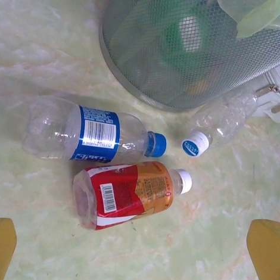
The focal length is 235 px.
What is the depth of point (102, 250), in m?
0.250
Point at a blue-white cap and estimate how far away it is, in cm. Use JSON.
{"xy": [196, 143], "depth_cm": 29.8}
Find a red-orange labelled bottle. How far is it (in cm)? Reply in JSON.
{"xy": [128, 193], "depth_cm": 22.0}
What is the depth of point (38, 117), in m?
0.209
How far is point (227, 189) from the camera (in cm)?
36.1
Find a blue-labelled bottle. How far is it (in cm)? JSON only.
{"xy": [93, 134], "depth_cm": 22.4}
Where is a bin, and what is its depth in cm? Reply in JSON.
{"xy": [199, 54], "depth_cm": 23.1}
